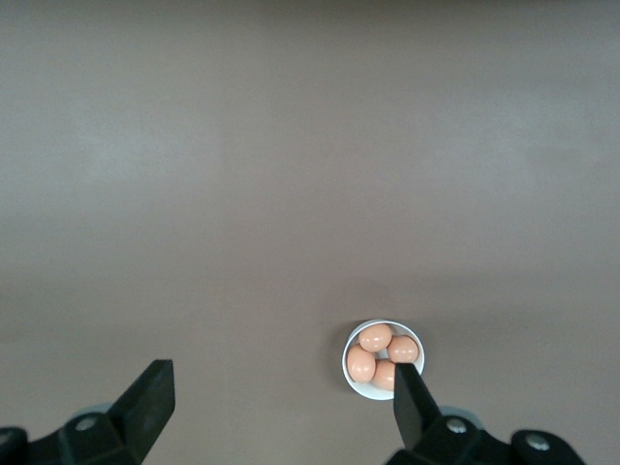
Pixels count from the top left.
Query: alignment move for the round white bowl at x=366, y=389, in centimetres? Use a full sentence.
Result: The sideways and vertical offset from the gripper's axis to the round white bowl is 9.2 cm to the right and 20.7 cm down.
Query: Give the straight-line distance between the egg at x=360, y=360 and the tool tip. Use centimetres. Use a full sentence.
Result: The egg at x=360, y=360 sits 39.5 cm from the gripper's fingertips.
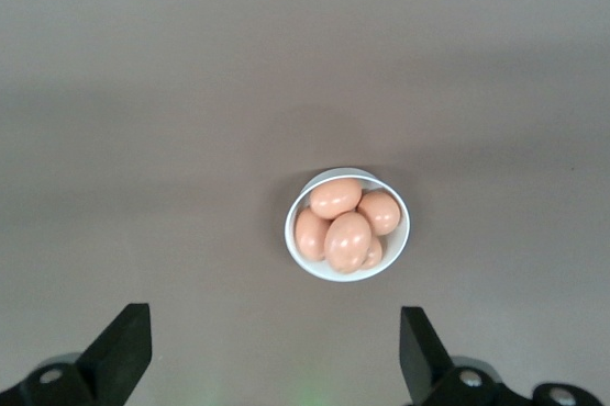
Query: alignment move for the egg at x=337, y=196, in centimetres? Use a full sentence.
Result: The sideways and vertical offset from the gripper's axis to the egg at x=337, y=196 is 4.1 cm to the right and 0.0 cm up.
Query: Give the straight-line distance between the round white bowl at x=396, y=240 and the tool tip. Use centimetres. Use a full sentence.
Result: The round white bowl sits 27.2 cm from the gripper's fingertips.
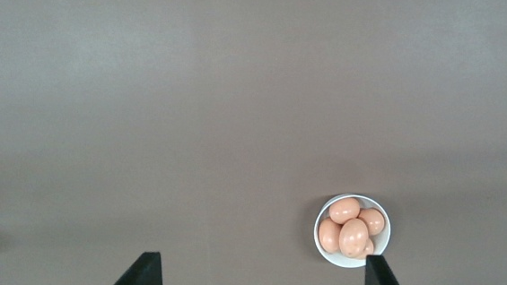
Query: Give the straight-line distance between the egg at x=345, y=210 and the tool tip. Use centimetres. Use a full sentence.
Result: The egg at x=345, y=210 sits 38.0 cm from the gripper's fingertips.
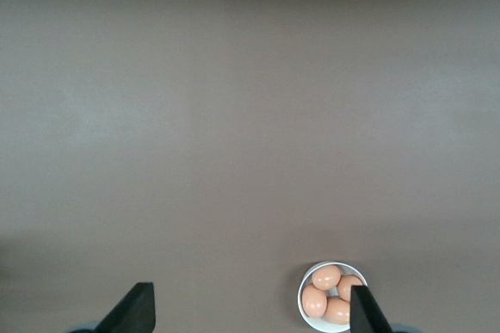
Query: Give the straight-line distance between the round white bowl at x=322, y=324 and the tool tip. Use centimetres. Use a full sentence.
Result: The round white bowl sits 43.1 cm from the gripper's fingertips.
